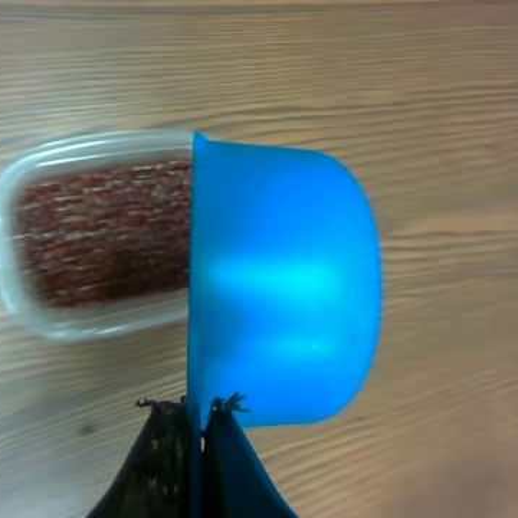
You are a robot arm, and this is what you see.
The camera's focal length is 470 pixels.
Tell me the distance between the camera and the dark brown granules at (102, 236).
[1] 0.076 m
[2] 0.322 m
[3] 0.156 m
2
